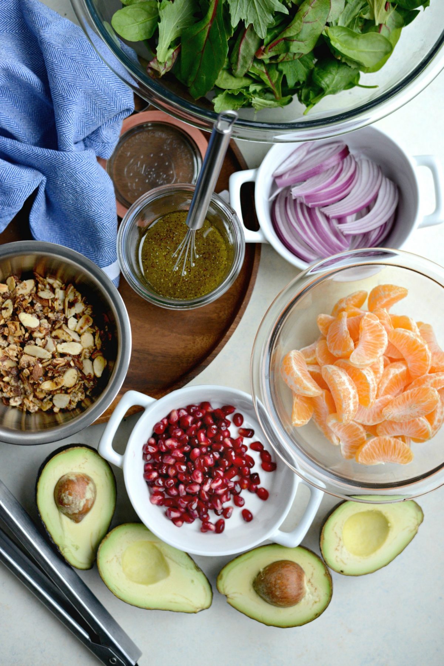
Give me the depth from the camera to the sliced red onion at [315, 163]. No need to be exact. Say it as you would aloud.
Twenty-four inches

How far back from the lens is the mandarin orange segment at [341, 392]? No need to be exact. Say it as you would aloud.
Twenty-one inches

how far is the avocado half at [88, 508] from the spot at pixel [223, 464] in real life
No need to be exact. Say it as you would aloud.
Four inches

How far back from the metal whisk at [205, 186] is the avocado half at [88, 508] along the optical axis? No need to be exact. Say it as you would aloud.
Five inches

